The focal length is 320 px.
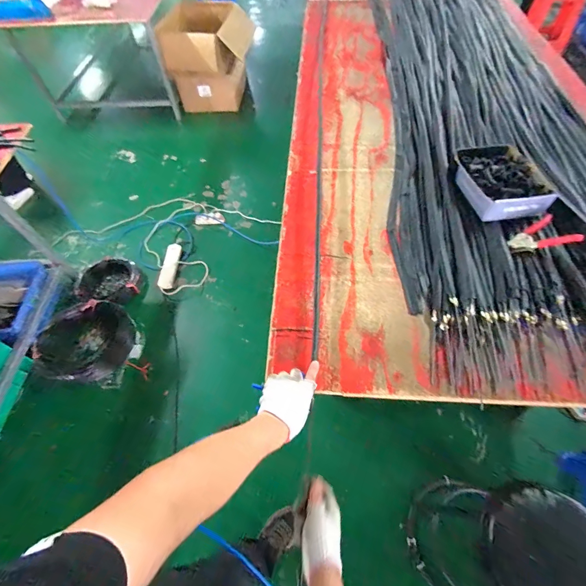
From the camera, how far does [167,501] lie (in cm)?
35.7

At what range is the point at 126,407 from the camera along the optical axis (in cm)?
146.9

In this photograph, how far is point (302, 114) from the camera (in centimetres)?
133.8

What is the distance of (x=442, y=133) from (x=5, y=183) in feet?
8.335

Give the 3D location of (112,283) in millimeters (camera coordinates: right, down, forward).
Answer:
(-1003, -55, 1773)

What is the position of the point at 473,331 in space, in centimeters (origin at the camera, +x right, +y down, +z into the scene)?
(41.2, 8.9, 73.0)

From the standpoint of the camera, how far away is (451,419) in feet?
4.549

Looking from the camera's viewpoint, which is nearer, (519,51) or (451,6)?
(519,51)

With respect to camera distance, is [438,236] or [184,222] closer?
[438,236]

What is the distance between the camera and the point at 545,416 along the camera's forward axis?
1479 mm

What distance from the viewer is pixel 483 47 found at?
1.501 m

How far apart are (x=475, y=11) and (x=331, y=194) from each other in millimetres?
1579

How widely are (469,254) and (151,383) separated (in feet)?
4.662

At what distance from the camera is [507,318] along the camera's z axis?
0.732 metres

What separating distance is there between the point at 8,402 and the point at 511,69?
263.4 centimetres

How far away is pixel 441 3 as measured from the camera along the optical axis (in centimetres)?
178.7

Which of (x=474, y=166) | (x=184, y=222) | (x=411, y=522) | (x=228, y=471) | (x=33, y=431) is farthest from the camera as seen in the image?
(x=184, y=222)

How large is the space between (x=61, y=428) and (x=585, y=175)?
7.202ft

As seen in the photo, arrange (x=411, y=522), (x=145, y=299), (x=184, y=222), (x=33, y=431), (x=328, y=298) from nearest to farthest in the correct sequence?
(x=328, y=298)
(x=411, y=522)
(x=33, y=431)
(x=145, y=299)
(x=184, y=222)

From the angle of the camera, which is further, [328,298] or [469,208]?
[469,208]

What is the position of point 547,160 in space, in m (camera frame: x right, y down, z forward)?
(0.825, -0.428, 1.037)

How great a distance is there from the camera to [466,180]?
0.936 m

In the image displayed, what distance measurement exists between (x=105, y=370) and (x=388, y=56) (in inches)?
79.35
